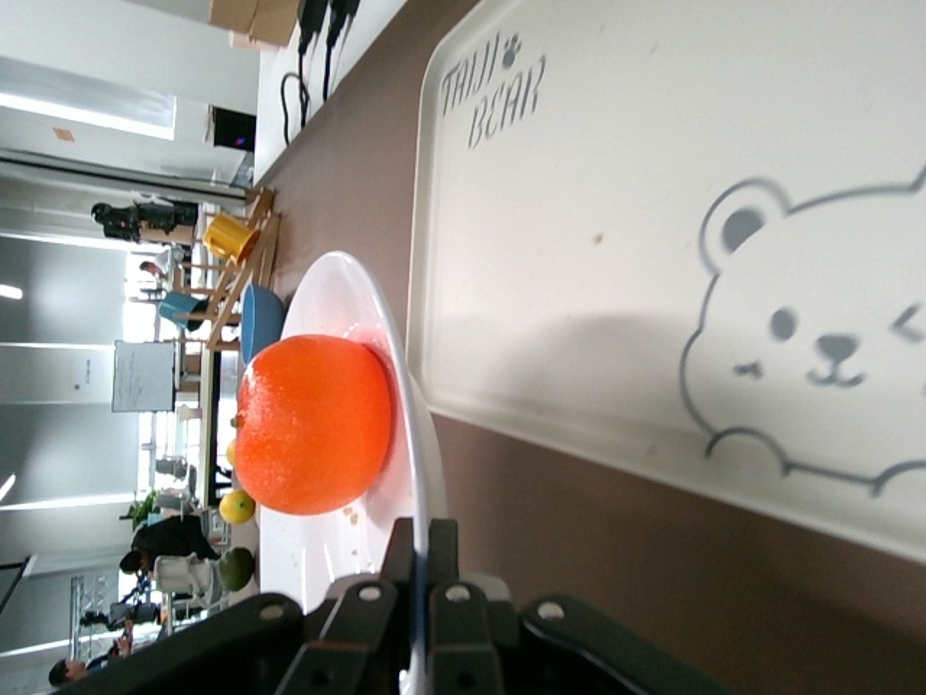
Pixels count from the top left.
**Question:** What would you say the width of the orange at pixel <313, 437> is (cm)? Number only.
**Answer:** 5.4

